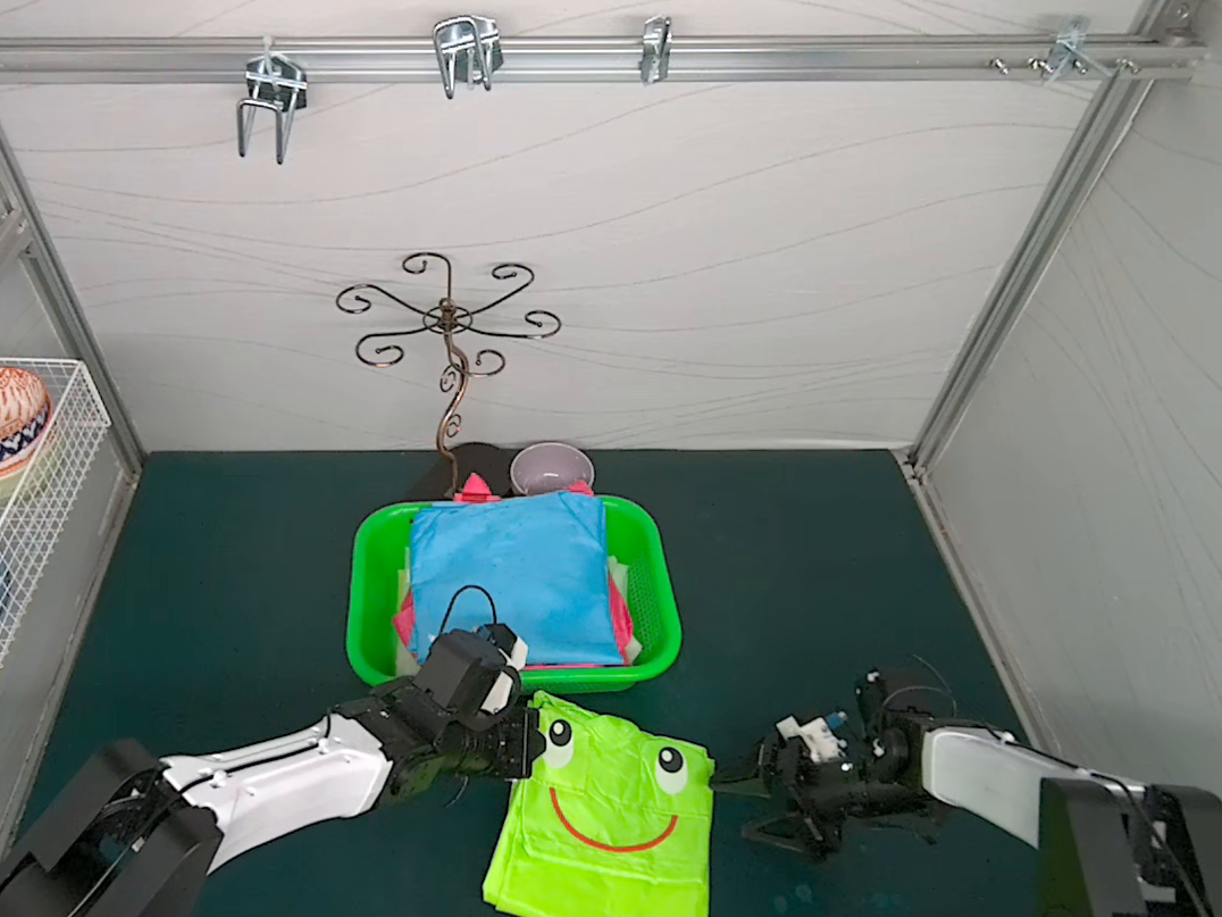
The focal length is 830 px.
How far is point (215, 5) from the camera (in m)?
0.806
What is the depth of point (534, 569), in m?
0.998
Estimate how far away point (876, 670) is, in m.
0.796
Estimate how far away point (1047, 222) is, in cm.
95.9
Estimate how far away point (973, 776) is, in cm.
61.5
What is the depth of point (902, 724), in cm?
70.9
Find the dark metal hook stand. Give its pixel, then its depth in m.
(382, 348), 0.873 m
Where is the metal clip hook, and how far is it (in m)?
(460, 39), 0.773 m
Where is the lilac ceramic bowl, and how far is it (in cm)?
(535, 468), 114.5 cm
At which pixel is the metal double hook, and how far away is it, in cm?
(276, 82), 79.5 cm
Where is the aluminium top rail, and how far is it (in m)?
(1061, 53), 0.784 m
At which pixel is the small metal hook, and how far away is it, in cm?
(654, 61), 79.1 cm
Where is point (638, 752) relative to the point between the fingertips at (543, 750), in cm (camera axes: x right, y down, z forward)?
10.6, 1.1, 3.4
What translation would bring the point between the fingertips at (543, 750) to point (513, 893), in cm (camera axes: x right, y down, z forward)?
-3.2, 12.4, -6.0
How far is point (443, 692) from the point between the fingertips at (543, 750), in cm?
22.6
